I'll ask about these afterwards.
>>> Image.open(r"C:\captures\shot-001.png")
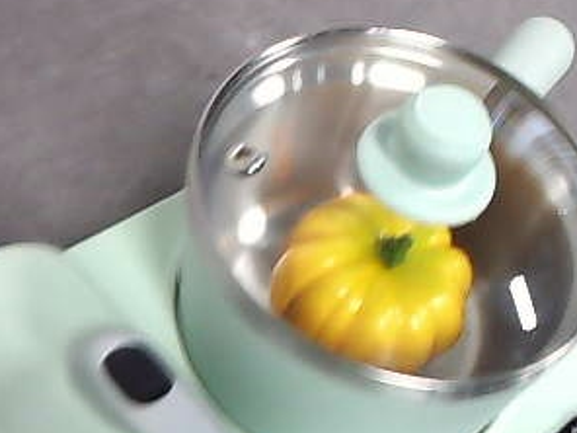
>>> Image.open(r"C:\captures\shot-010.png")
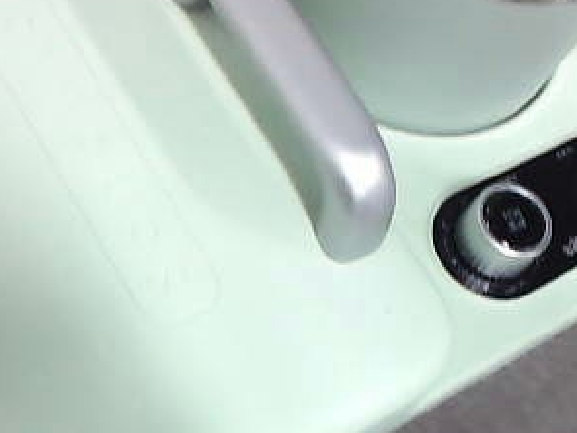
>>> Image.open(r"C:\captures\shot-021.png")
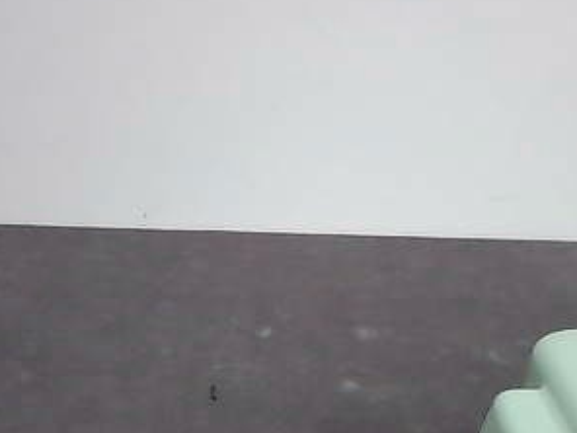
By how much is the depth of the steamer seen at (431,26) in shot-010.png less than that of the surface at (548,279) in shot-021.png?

0.343 m

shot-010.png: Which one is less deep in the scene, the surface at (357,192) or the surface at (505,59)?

the surface at (357,192)

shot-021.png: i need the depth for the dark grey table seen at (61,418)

approx. 0.449 m

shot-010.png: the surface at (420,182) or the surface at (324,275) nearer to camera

the surface at (324,275)

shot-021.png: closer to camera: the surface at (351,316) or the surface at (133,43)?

the surface at (351,316)

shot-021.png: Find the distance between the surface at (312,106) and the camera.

approx. 0.708 m

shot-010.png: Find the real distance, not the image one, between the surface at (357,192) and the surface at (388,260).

approx. 0.035 m

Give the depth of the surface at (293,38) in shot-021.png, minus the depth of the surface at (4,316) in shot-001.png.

0.364 m

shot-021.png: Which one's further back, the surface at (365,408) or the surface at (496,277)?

the surface at (496,277)

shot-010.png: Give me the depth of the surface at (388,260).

approx. 0.292 m

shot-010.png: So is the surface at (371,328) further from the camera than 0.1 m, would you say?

yep

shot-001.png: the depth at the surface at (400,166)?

approx. 0.295 m

